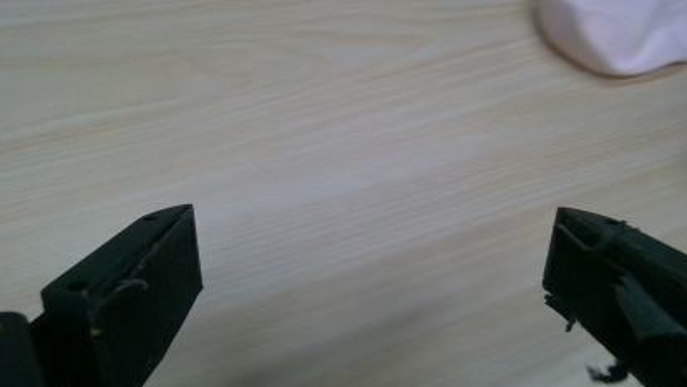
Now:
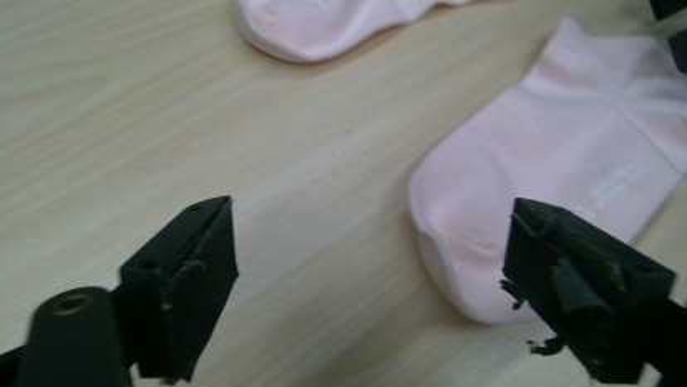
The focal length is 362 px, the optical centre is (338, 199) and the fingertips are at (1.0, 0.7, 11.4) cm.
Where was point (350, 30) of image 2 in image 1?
[644, 54]
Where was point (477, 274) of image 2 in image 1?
out of view
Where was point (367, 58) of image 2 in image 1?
[657, 84]
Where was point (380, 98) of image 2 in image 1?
[676, 123]
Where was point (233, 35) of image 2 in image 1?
[532, 32]
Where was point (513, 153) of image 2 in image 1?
out of view
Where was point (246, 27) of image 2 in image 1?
[561, 24]
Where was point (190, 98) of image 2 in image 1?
[502, 76]
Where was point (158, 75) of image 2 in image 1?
[472, 49]
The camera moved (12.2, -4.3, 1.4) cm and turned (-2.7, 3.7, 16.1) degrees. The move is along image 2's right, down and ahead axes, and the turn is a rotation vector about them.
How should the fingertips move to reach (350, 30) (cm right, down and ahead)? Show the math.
Match in image 1: (644, 54)
Lens distortion: small
Without the rotation = (644, 54) rotated by (2.7, -3.7, -16.1) degrees = (561, -34)
Disparity in x = 561 − 350 = 211 px
Pixels from centre = 561 − 338 = 223 px
Depth = (focal length × move right − pixels from centre × move ahead) / disparity = (362 × 12.2 − 223 × 1.4) / 211 = (4416.4 − 312.2) / 211 = 4104.2 / 211 = 19.5 cm
Right of the camera = (x − centre x) × depth / focal length = (350 − 338) × 19.5 / 362 = 0.6 cm
Down from the camera = (y − centre y) × depth / focal length = (30 − 199) × 19.5 / 362 = -9.1 cm
From the fingertips = (right, down, depth) − fingertips = (0.6, -9.1, 19.5) − (1.0, 0.7, 11.4) = (-0.4, -9.8, 8.1) cm
Would closing now pinch that exact spot? no
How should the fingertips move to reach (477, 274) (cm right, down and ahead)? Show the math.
Match in image 1: out of view, so can't triangulate
Depth by eye ≈ 13.4 cm
Right of the camera = (x − centre x) × depth / focal length = (477 − 338) × 13.4 / 362 = 5.1 cm
Down from the camera = (y − centre y) × depth / focal length = (274 − 199) × 13.4 / 362 = 2.8 cm
From the fingertips = (right, down, depth) − fingertips = (5.1, 2.8, 13.4) − (1.0, 0.7, 11.4) = (4.1, 2.1, 2.0) cm
Would closing now pinch that exact spot? no
